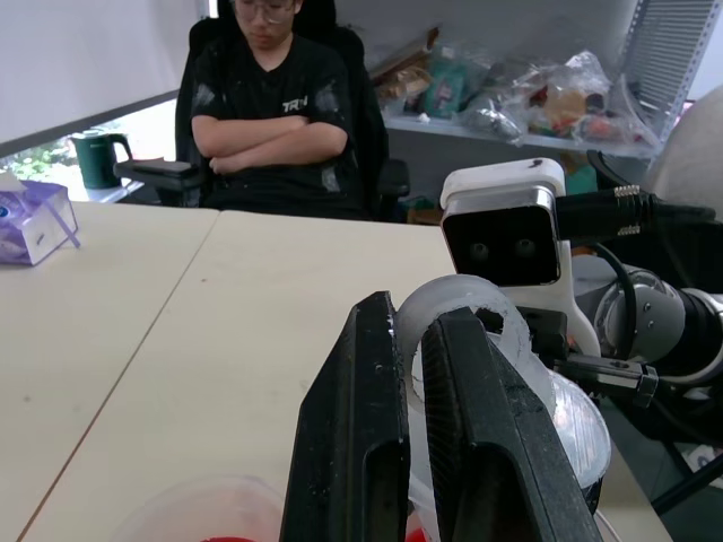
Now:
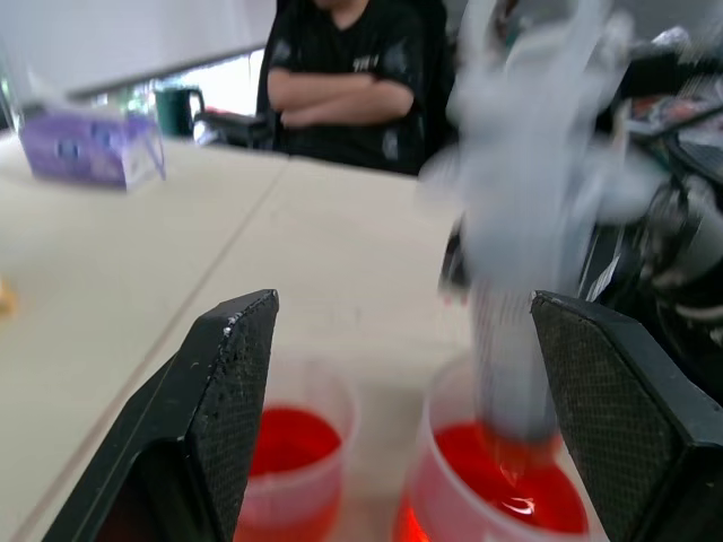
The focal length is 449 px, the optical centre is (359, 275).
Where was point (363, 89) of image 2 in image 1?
[295, 132]
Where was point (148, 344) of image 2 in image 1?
[54, 465]
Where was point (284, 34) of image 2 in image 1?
[205, 79]
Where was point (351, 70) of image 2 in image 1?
[281, 112]
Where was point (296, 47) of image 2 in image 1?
[220, 92]
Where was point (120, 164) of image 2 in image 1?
[21, 241]
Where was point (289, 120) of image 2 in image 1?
[220, 165]
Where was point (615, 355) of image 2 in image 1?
on the gripper
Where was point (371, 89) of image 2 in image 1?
[303, 131]
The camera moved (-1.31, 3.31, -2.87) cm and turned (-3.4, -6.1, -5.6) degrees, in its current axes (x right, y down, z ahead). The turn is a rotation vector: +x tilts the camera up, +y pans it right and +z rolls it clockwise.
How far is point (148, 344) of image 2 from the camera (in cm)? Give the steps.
Same point in image 1: (54, 465)
Lens distortion: small
With the camera's turn undone = (54, 465) rotated by (3.4, 6.1, 5.6) degrees = (111, 398)
Shift in y = 398 - 344 = 54 px
Pixels from centre = 398 - 275 = 123 px
Depth = (focal length · move down - pixels from centre · move ahead) / shift = (449 · 3.31 - 123 · (-2.87)) / 54 = (1486.19 - (-353.01)) / 54 = 1839.2 / 54 = 34.1 cm
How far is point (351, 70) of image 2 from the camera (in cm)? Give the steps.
Same point in image 1: (281, 112)
Lens distortion: small
With the camera's turn undone = (281, 112) rotated by (3.4, 6.1, 5.6) degrees = (346, 78)
Shift in y = 78 - 70 = 8 px, too small to triangulate
Depth by eye ≈ 107.3 cm
